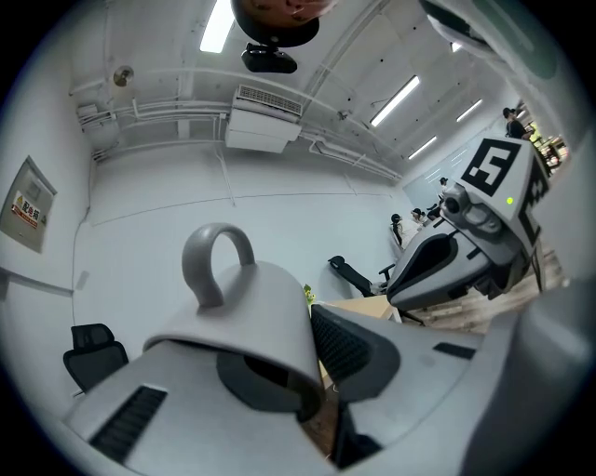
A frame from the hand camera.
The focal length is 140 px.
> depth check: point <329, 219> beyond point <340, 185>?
No.
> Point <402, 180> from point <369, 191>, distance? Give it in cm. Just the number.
290
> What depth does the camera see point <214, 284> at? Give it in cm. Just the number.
7
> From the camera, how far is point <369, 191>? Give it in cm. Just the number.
331
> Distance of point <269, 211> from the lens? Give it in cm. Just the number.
161
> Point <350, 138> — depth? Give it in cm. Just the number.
271
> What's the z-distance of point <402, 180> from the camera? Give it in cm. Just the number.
466
